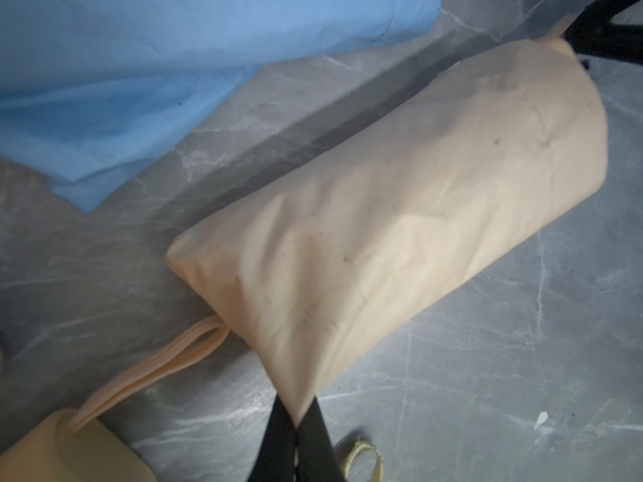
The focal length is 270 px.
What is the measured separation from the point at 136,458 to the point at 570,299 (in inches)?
9.85

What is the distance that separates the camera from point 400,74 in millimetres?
136

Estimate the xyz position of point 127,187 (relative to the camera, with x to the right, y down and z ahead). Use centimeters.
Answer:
(-7.5, -1.9, 9.8)

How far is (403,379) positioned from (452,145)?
11.1cm

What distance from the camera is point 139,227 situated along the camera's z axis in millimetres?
100

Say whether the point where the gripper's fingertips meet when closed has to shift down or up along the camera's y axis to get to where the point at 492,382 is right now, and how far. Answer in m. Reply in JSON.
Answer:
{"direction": "down", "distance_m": 0.028}

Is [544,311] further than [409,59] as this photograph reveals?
Yes

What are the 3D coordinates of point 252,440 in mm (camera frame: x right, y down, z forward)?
(-31, 84, 120)

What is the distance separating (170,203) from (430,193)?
0.10 meters

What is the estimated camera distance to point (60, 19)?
56mm

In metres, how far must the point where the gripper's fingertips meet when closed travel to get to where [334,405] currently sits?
0.05

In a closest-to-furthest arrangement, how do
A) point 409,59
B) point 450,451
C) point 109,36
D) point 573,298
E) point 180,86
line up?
point 109,36 → point 180,86 → point 409,59 → point 450,451 → point 573,298

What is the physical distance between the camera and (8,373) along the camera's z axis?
8.7cm

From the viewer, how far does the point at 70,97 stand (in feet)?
0.21

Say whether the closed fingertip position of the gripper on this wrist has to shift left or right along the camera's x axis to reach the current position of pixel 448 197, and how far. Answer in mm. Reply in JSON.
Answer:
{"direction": "right", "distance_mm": 49}

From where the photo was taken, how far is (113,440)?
0.311 ft

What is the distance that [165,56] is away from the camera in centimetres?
7.0

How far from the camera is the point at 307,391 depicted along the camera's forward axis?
0.07m

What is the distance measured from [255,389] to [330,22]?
0.14 m

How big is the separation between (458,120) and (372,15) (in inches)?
1.82

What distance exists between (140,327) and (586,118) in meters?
0.18

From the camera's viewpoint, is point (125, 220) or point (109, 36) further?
point (125, 220)

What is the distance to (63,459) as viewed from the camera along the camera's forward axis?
0.07 meters

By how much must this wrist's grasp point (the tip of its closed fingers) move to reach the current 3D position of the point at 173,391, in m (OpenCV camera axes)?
(-0.053, 0.009, 0.012)

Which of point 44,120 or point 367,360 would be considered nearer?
point 44,120

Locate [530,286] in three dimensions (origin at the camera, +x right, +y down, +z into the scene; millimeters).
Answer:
(125, 26, 175)

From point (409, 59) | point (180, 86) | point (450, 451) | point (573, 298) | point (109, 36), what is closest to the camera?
point (109, 36)
